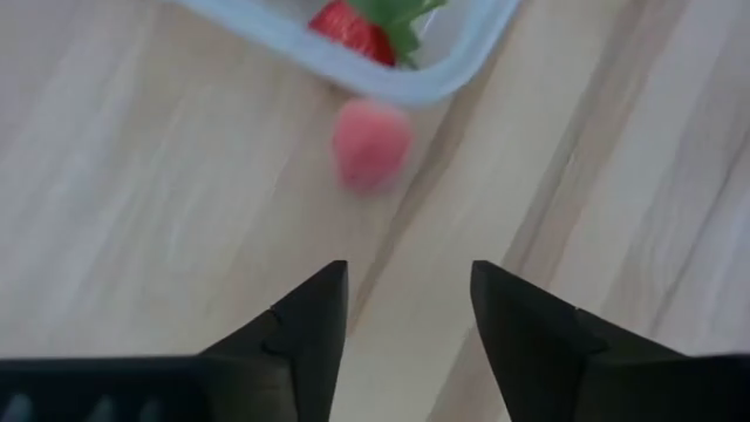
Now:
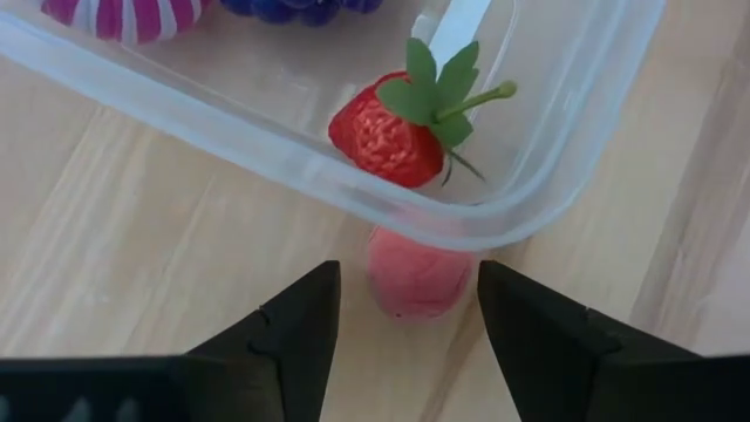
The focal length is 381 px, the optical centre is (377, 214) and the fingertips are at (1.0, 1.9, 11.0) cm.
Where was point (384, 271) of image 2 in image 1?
[347, 137]
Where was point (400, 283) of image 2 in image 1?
[355, 147]
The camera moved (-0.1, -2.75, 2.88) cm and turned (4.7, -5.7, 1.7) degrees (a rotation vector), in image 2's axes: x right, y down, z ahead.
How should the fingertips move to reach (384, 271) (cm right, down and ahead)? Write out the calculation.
Match in image 1: (347, 137)
Lens distortion: small
Without the rotation = (347, 137) rotated by (-4.7, 5.7, -1.7) degrees = (383, 170)
Disparity in y = 170 − 271 = -101 px
Pixels from centre = 170 − 214 = -44 px
Depth = (focal length × move down − pixels from centre × move ahead) ÷ disparity = (381 × (-2.75) − (-44) × 2.88) ÷ (-101) = (-1047.75 − (-126.72)) ÷ (-101) = -921.03 ÷ (-101) = 9.1 cm
Right of the camera = (x − centre x) × depth ÷ focal length = (384 − 377) × 9.1 ÷ 381 = 0.2 cm
Down from the camera = (y − centre y) × depth ÷ focal length = (271 − 214) × 9.1 ÷ 381 = 1.4 cm
Offset = (right, down, depth) − fingertips = (0.2, 1.4, 9.1) − (1.0, 1.9, 11.0) = (-0.8, -0.5, -1.9) cm
Would the fingertips close on that exact spot? maybe
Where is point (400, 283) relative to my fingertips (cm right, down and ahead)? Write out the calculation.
Match in image 1: (355, 147)
Lens distortion: small
Without the rotation = (355, 147) rotated by (-4.7, 5.7, -1.7) degrees = (391, 179)
Disparity in y = 179 − 283 = -104 px
Pixels from centre = 179 − 214 = -35 px
Depth = (focal length × move down − pixels from centre × move ahead) ÷ disparity = (381 × (-2.75) − (-35) × 2.88) ÷ (-104) = (-1047.75 − (-100.8)) ÷ (-104) = -946.95 ÷ (-104) = 9.1 cm
Right of the camera = (x − centre x) × depth ÷ focal length = (400 − 377) × 9.1 ÷ 381 = 0.5 cm
Down from the camera = (y − centre y) × depth ÷ focal length = (283 − 214) × 9.1 ÷ 381 = 1.6 cm
Offset = (right, down, depth) − fingertips = (0.5, 1.6, 9.1) − (1.0, 1.9, 11.0) = (-0.5, -0.3, -1.9) cm
Would the fingertips close on that exact spot? yes
